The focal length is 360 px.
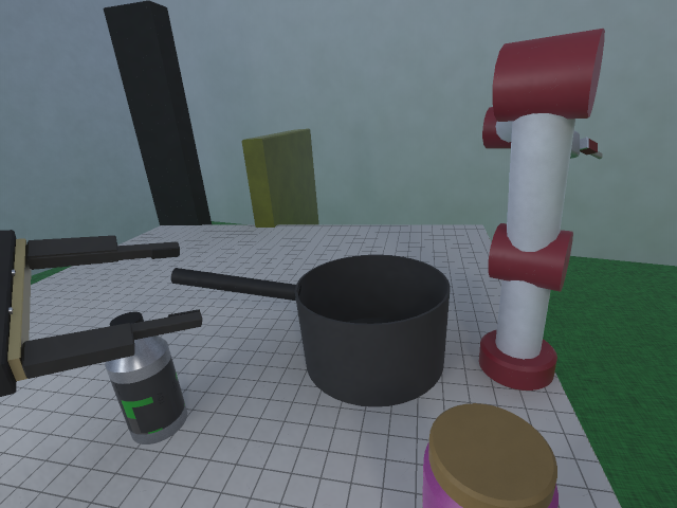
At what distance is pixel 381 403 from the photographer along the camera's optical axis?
42.4cm

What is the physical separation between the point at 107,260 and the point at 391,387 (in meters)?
0.316

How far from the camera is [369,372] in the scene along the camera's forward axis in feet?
1.334

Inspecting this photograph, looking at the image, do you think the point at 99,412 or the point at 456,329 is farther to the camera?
the point at 456,329

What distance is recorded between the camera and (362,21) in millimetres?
2497

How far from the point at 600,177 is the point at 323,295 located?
2366 millimetres

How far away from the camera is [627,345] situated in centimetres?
153.5

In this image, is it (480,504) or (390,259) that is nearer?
(480,504)

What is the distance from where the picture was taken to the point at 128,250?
304 mm

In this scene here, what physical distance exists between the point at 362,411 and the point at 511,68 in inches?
14.94

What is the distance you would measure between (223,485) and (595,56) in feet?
1.595

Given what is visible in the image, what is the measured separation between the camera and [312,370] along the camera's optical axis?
46.2 centimetres

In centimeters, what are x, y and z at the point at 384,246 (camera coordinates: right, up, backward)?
(11.8, 2.0, -92.1)

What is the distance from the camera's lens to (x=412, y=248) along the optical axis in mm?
894

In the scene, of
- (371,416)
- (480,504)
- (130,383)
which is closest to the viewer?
(480,504)

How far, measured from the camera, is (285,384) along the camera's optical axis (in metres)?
0.472

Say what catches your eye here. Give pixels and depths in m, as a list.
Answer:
- bottle (147,387): 0.376 m
- pot (355,348): 0.397 m

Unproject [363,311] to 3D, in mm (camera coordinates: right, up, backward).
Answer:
(41, -95, -598)
